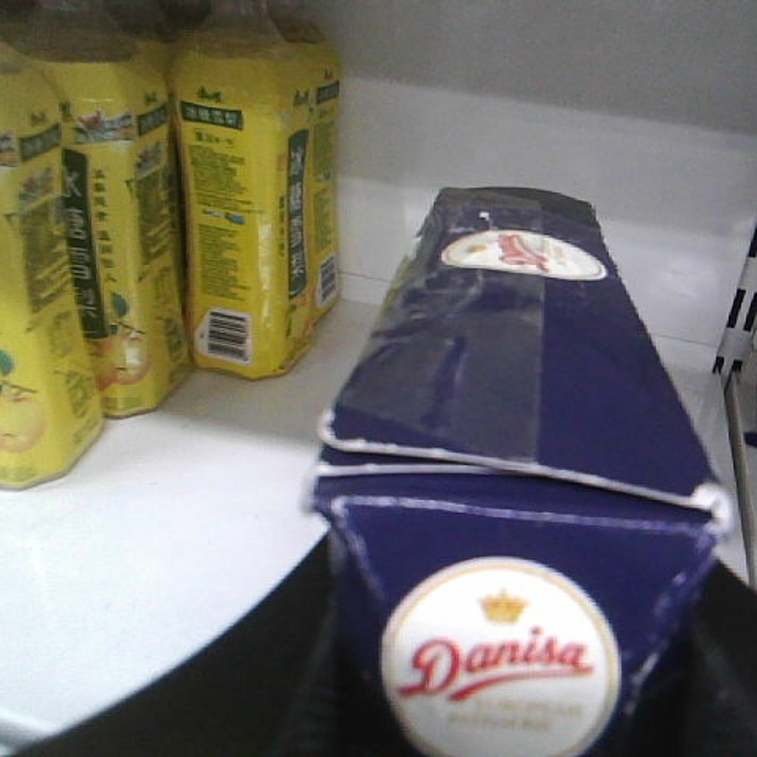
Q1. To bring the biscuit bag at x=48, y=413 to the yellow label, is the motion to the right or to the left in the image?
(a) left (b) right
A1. (b)

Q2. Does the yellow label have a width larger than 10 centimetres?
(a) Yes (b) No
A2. (b)

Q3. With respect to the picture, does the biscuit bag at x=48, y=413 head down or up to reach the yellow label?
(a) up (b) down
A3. (a)

